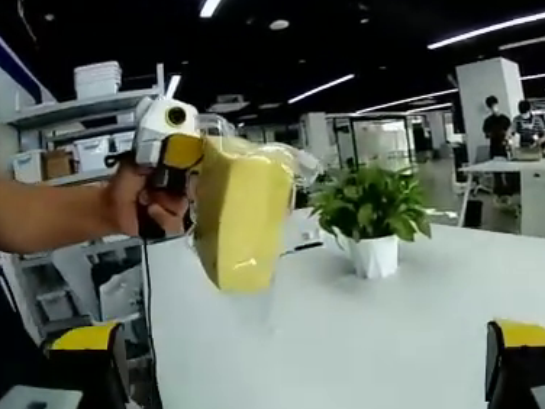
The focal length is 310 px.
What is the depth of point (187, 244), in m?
1.55
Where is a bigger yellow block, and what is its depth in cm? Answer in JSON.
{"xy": [248, 180], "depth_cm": 15.4}
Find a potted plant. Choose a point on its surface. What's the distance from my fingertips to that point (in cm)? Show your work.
Where the fingertips would meet: pixel (332, 317), depth ≈ 12.8 cm
Potted plant: pixel (370, 206), depth ≈ 75.1 cm
Forward = object depth − fingertip depth = 75.1 − 12.8 = 62.3 cm
Right of the fingertips ≈ 14.7 cm
Down from the fingertips ≈ -2.1 cm
Straight-line distance = √(forward² + right² + down²) = √(62.3² + 14.7² + (-2.1)²) = 64.0 cm
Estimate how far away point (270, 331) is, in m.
0.65
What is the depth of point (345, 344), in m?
0.56
